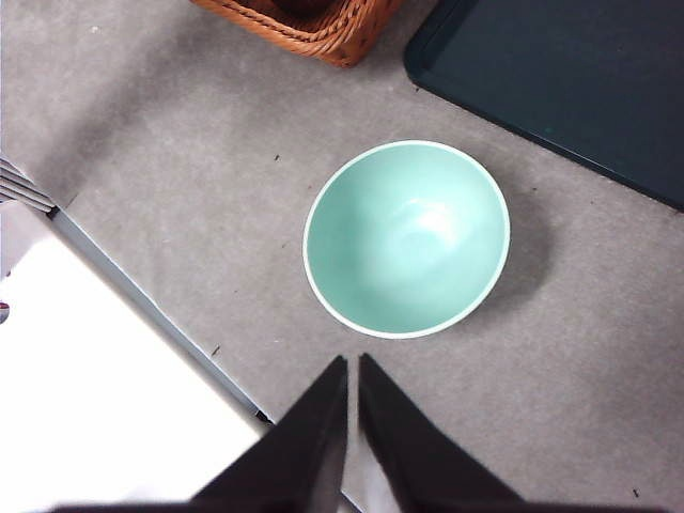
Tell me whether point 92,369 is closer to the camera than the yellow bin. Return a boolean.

Not in view

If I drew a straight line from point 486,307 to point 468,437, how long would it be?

7.9 cm

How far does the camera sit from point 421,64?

36.5 cm

